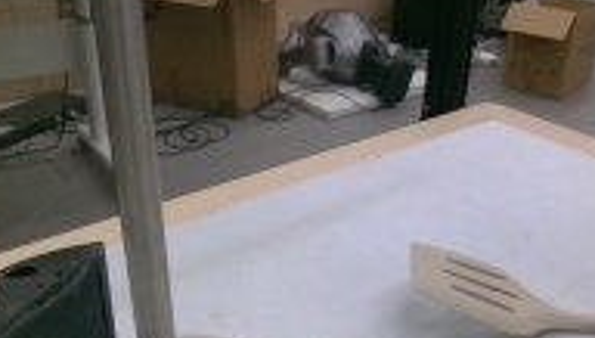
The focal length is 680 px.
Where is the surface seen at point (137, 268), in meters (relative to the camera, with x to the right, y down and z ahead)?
(-0.075, 0.047, 0.325)

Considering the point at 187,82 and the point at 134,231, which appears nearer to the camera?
the point at 134,231

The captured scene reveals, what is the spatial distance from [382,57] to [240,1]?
59.8 centimetres

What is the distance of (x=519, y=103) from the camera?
2799 mm

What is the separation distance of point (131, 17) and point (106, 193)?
1761 mm

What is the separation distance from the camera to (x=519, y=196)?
2.080 feet

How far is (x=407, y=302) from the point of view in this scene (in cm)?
47.7

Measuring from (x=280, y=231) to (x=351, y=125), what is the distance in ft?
6.231

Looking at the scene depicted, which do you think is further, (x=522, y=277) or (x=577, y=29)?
(x=577, y=29)

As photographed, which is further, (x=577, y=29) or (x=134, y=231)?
(x=577, y=29)

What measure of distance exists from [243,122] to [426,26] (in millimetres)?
1313

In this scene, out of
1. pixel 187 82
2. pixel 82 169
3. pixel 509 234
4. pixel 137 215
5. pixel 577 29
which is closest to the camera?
pixel 137 215

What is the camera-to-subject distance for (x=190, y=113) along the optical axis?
251.3 centimetres

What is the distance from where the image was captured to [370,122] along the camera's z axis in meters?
2.461

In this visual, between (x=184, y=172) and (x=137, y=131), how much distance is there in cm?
180.8

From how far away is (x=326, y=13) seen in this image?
2791 millimetres

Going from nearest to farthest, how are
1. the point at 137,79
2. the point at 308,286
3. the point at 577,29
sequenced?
the point at 137,79, the point at 308,286, the point at 577,29

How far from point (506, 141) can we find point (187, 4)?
1709mm

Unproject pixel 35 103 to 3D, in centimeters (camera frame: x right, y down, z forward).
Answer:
(-89.6, -21.7, 246.3)

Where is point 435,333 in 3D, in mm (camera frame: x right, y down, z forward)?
(94, 112, 445)

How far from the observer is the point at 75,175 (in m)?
2.075

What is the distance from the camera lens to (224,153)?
2.211m

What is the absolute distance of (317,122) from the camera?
2.458 m
